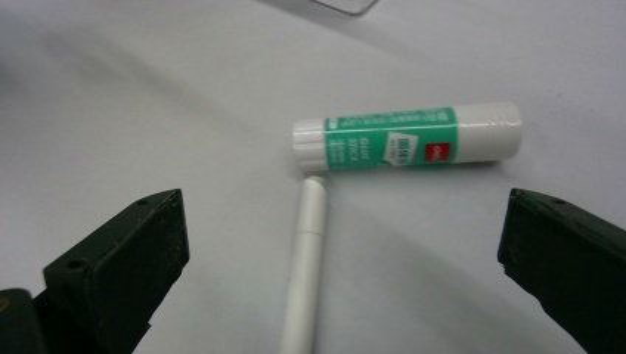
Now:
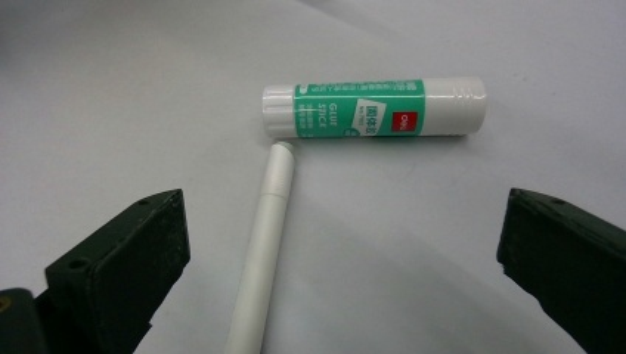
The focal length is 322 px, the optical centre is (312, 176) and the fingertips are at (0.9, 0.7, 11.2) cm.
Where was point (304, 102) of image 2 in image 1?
[335, 137]
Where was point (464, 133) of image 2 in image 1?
[499, 159]
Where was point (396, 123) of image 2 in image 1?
[429, 154]
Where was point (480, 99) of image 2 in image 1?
[515, 126]
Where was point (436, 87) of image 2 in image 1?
[468, 116]
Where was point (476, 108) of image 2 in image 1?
[511, 135]
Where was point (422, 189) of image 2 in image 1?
[459, 219]
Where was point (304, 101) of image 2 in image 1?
[335, 135]
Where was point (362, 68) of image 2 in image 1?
[390, 94]
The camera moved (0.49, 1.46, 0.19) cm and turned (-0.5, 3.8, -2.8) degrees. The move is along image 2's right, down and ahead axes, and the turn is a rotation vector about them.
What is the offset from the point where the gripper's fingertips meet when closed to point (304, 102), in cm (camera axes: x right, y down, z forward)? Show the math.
In image 1: (335, 137)
Lens distortion: small
With the camera's turn undone = (335, 137) rotated by (0.5, -3.8, 2.8) degrees = (316, 135)
Parallax in y = 135 - 102 = 33 px
Pixels from centre = 135 - 176 = -41 px
Depth = (focal length * move down - pixels from centre * move ahead) / parallax = (322 * 1.46 - (-41) * 0.19) / 33 = (470.12 - (-7.79)) / 33 = 477.91 / 33 = 14.5 cm
Right of the camera = (x - centre x) * depth / focal length = (304 - 312) * 14.5 / 322 = -0.4 cm
Down from the camera = (y - centre y) * depth / focal length = (102 - 176) * 14.5 / 322 = -3.3 cm
From the fingertips = (right, down, depth) - fingertips = (-0.4, -3.3, 14.5) - (0.9, 0.7, 11.2) = (-1.3, -4.0, 3.3) cm
Between the fingers? no
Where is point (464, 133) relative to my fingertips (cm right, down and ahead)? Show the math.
In image 1: (499, 159)
Lens distortion: small
With the camera's turn undone = (499, 159) rotated by (0.5, -3.8, 2.8) degrees = (472, 165)
Parallax in y = 165 - 133 = 32 px
Pixels from centre = 165 - 176 = -11 px
Depth = (focal length * move down - pixels from centre * move ahead) / parallax = (322 * 1.46 - (-11) * 0.19) / 32 = (470.12 - (-2.09)) / 32 = 472.21 / 32 = 14.8 cm
Right of the camera = (x - centre x) * depth / focal length = (464 - 312) * 14.8 / 322 = 7.0 cm
Down from the camera = (y - centre y) * depth / focal length = (133 - 176) * 14.8 / 322 = -2.0 cm
From the fingertips = (right, down, depth) - fingertips = (7.0, -2.0, 14.8) - (0.9, 0.7, 11.2) = (6.1, -2.7, 3.6) cm
Between the fingers? no
